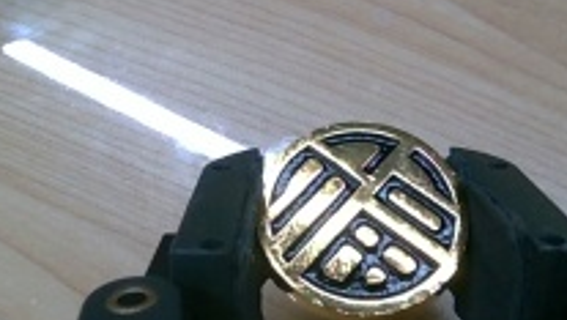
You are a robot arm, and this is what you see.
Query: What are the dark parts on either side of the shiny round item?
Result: They are the jaws of a gripper.
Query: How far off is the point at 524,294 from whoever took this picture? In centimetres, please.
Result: I'd say 7.0 centimetres.
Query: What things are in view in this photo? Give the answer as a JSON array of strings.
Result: ["round gold and black disc", "black gripper jaws", "wood-grain surface", "bright streak of light"]
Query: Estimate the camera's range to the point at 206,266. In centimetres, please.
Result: Its depth is about 7.1 centimetres.
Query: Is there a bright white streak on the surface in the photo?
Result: Yes, there is.
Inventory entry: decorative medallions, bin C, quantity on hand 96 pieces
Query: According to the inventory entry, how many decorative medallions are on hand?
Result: 96 pieces
